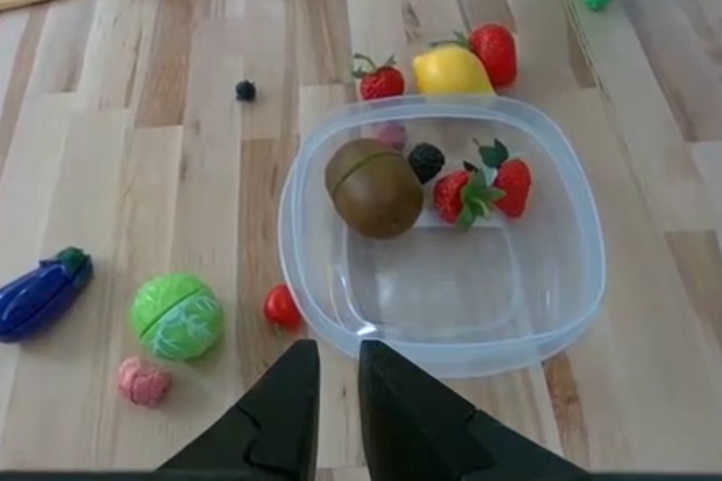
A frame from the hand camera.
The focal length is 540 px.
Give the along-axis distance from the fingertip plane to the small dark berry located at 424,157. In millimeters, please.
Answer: Approximately 254 mm.
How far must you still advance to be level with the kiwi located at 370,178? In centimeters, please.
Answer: About 22.4 cm, forward only.
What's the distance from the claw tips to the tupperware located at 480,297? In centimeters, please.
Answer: Looks like 23.1 cm.
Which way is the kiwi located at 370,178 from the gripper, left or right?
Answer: Right, no doubt.
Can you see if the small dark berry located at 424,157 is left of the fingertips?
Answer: no
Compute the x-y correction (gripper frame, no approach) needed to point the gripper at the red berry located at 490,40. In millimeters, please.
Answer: It's 125 mm to the right and 83 mm up.
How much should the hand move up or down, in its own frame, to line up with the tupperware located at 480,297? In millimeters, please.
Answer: Move 66 mm down.
